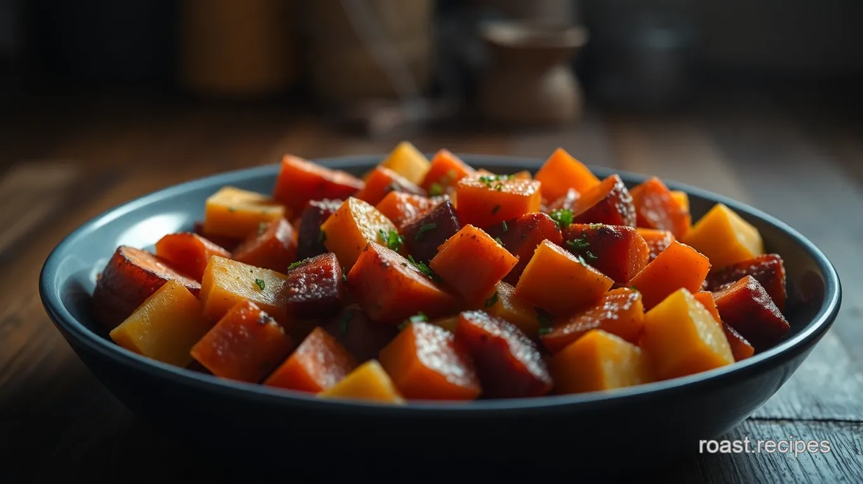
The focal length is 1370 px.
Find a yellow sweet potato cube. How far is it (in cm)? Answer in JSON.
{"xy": [165, 326], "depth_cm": 44.4}
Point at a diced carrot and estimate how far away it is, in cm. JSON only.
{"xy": [396, 288], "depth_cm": 42.6}
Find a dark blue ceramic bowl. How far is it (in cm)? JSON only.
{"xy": [420, 428], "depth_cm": 36.8}
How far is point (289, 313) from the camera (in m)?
0.439
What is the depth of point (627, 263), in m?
0.456
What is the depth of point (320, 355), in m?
0.410
